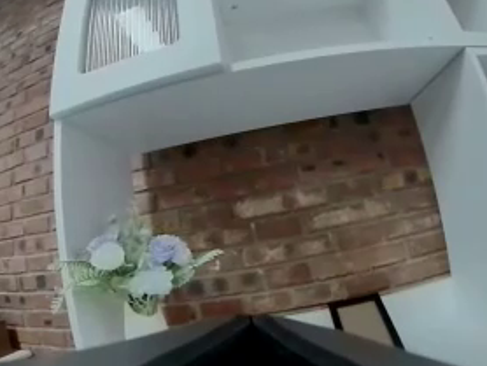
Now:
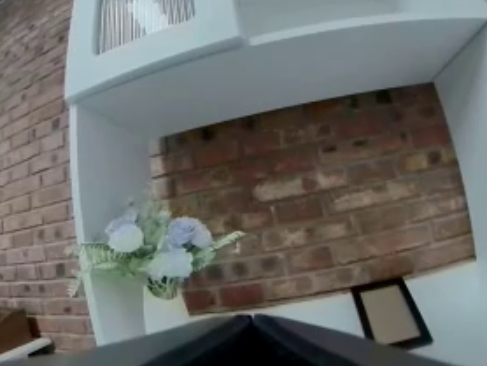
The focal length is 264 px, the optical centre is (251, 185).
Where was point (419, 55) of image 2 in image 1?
[396, 80]
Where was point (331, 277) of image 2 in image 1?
[310, 293]
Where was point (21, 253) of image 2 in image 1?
[2, 263]
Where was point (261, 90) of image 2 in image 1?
[243, 111]
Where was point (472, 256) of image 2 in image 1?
[446, 272]
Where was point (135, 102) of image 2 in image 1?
[119, 120]
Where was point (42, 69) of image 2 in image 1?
[28, 78]
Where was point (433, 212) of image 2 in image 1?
[409, 229]
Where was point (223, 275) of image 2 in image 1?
[204, 291]
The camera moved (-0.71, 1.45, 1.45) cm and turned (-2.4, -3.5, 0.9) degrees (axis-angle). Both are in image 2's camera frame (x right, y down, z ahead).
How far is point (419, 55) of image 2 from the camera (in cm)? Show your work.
Match in image 1: (396, 80)
Lens distortion: too large to triangulate
Depth by eye ≈ 41.1 cm
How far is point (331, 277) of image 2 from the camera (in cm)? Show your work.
Match in image 1: (310, 293)
Lens distortion: too large to triangulate
Depth by eye ≈ 58.1 cm
